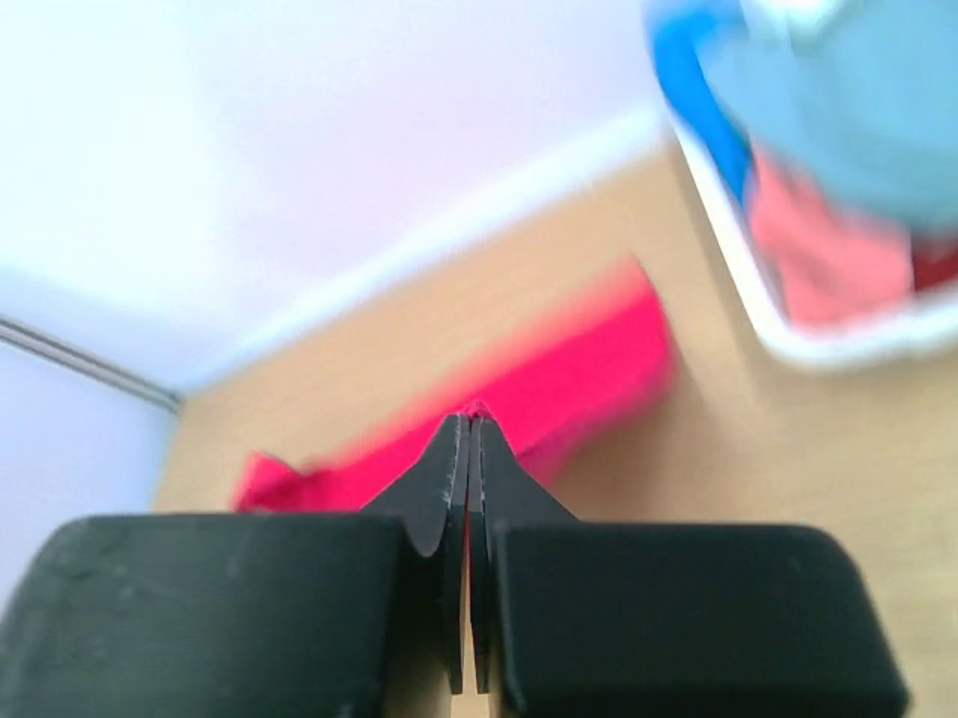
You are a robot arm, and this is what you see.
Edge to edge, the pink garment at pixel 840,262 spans 2.2 inches.
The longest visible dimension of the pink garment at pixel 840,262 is 3.5 inches.
